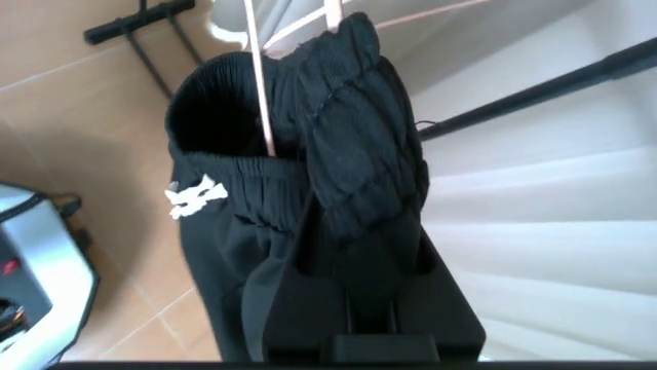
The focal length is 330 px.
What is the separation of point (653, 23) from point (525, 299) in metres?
0.823

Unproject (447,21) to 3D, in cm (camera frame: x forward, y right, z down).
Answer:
(68.6, 25.2, -34.7)

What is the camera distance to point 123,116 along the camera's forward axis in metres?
1.132

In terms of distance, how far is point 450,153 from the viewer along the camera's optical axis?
34.95 inches

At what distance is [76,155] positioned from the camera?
1052 millimetres

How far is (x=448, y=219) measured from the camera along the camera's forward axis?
1.058 meters

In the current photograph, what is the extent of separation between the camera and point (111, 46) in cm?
113.7

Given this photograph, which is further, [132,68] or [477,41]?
[132,68]

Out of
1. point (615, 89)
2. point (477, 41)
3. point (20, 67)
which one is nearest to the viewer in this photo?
point (615, 89)

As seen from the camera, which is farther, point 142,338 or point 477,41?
point 142,338

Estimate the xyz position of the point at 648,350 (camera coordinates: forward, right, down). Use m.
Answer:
(0.782, 0.772, 0.395)

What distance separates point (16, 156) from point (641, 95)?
149.6 cm

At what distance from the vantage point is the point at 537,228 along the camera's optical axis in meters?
0.809

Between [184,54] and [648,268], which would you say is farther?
[184,54]

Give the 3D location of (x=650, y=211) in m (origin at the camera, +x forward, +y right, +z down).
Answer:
(0.589, 0.587, 0.045)

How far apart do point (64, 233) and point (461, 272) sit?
1222 mm

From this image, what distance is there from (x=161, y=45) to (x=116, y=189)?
551 mm

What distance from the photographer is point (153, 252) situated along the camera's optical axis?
3.696ft

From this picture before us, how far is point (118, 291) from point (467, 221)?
1.136 meters

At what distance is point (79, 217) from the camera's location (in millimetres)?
1035

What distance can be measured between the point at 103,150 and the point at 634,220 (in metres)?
1.429

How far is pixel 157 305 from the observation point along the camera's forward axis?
1117 millimetres

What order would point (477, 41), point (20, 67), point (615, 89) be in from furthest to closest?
point (20, 67)
point (477, 41)
point (615, 89)
